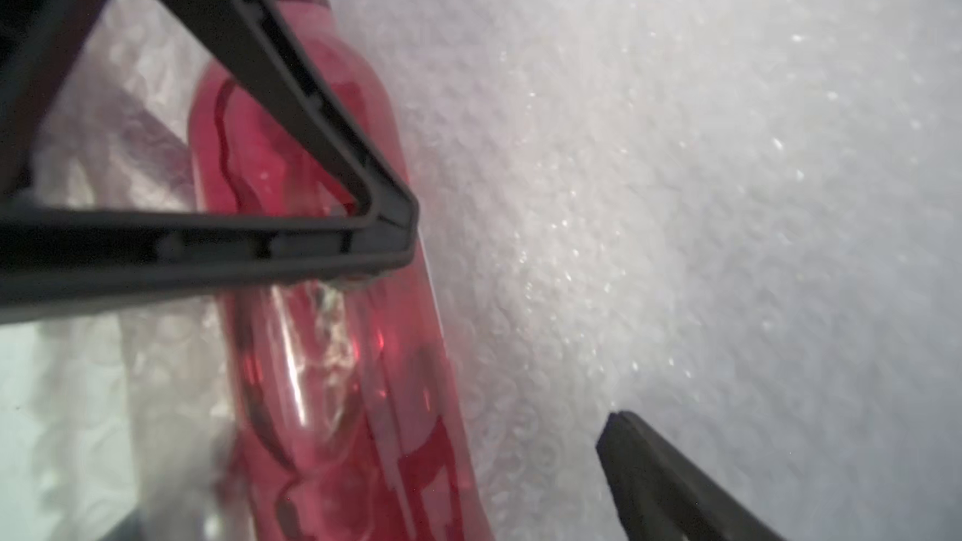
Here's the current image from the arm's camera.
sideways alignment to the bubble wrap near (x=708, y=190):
right 3.5 inches
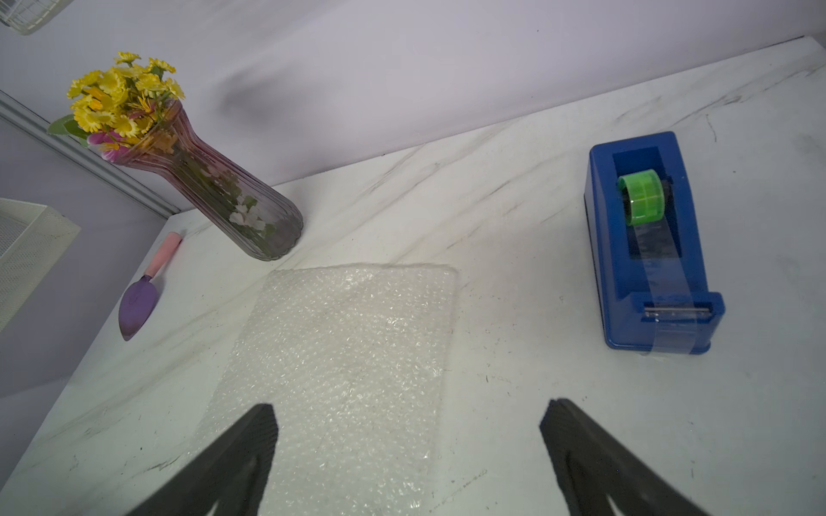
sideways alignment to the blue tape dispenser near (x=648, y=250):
right 6.4 inches
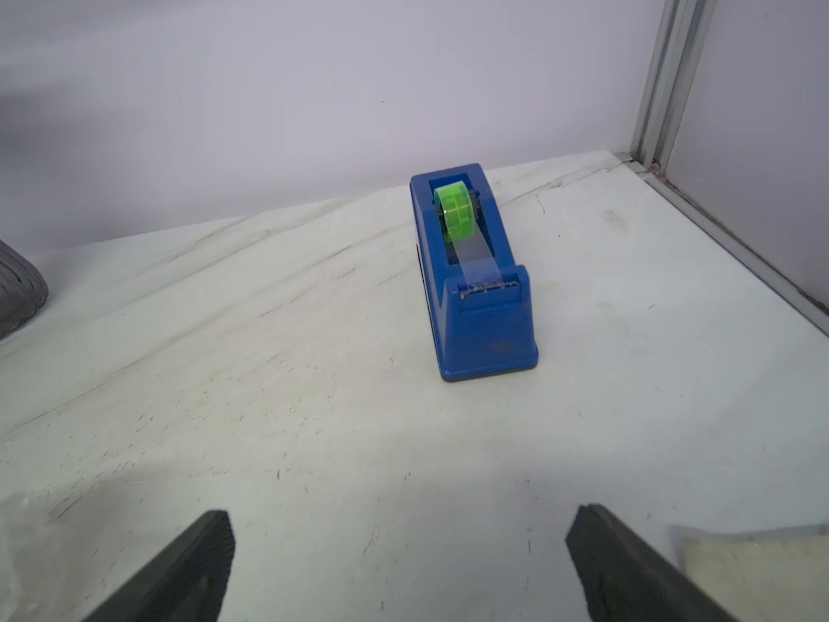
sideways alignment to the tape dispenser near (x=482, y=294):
right 1.7 inches
